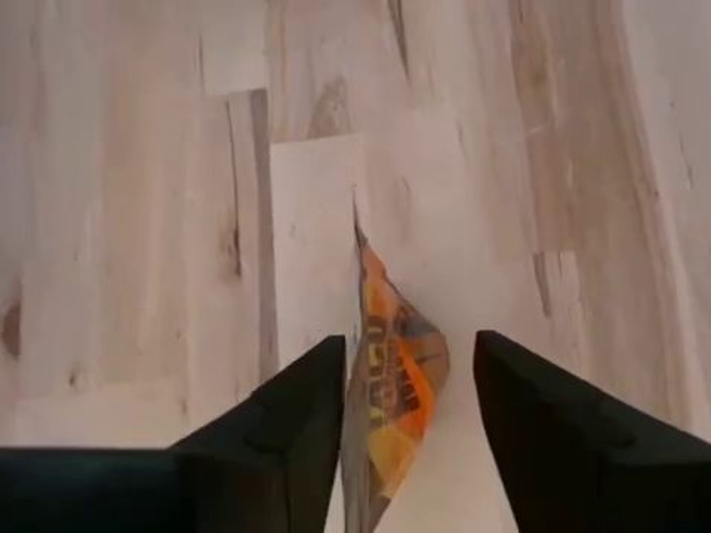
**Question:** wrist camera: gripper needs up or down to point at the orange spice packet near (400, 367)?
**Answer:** Down.

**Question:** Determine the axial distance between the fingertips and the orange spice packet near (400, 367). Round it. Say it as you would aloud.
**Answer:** Four centimetres.

